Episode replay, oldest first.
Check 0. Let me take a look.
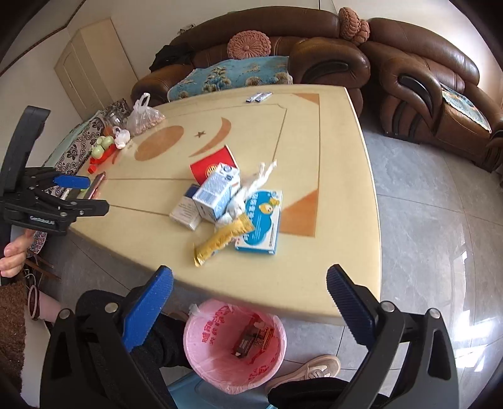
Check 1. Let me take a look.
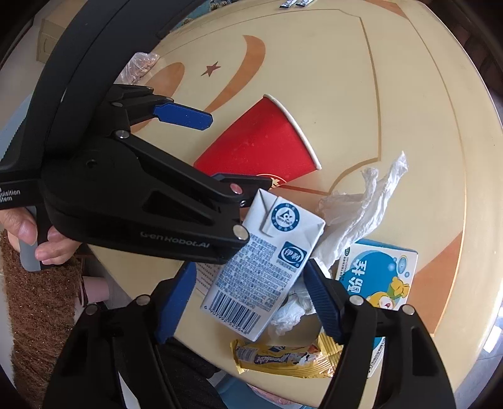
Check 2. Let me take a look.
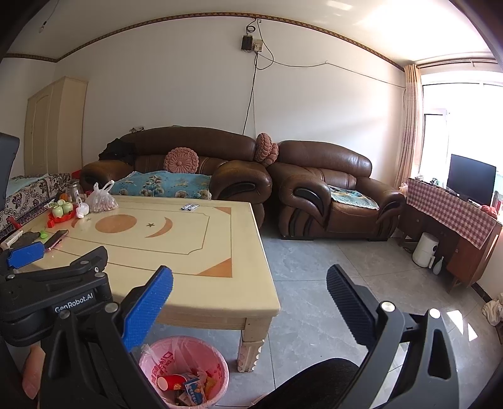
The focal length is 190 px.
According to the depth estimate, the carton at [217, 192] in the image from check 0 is 294 mm from the camera.
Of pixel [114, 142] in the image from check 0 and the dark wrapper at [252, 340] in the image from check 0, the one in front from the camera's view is the dark wrapper at [252, 340] in the image from check 0.
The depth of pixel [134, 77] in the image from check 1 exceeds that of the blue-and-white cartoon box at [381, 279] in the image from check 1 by 294 mm.
